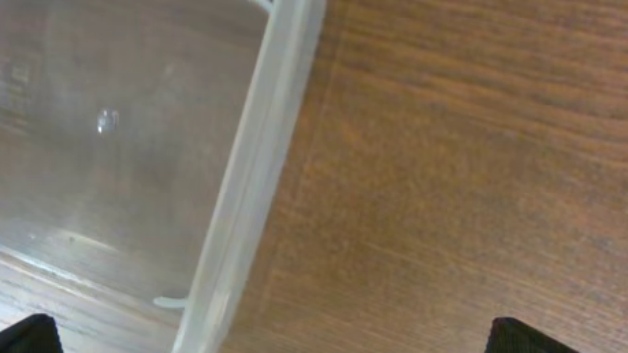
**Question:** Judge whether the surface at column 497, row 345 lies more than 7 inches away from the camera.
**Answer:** No

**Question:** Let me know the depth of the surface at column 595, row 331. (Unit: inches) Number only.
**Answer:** 7.2

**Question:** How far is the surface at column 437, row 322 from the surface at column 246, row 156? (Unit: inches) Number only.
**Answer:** 5.2

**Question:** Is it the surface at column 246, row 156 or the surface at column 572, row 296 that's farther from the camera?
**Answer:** surface at column 572, row 296

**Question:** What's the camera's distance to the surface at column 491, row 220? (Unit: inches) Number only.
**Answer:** 7.3

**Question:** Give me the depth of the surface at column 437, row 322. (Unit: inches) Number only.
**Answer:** 7.5

